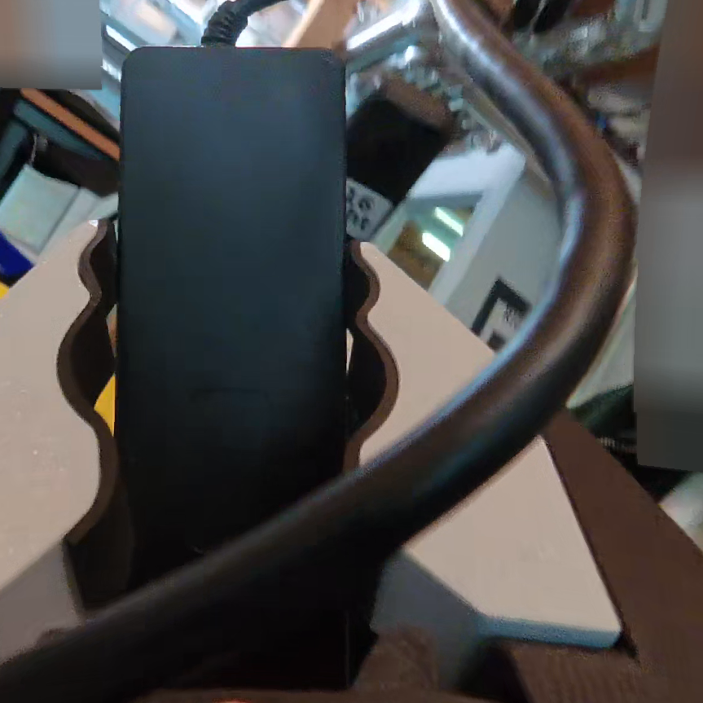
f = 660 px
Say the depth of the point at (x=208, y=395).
It's about 12.6 centimeters away.
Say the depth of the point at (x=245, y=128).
It's about 12.2 centimeters away.
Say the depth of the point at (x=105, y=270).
It's about 11.4 centimeters away.
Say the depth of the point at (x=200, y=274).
It's about 12.3 centimeters away.
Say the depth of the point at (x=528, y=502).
It's about 8.1 centimeters away.
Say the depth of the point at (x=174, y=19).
It's about 456.0 centimeters away.
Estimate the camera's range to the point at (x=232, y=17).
The camera is 13.5 centimeters from the point at (x=232, y=17).
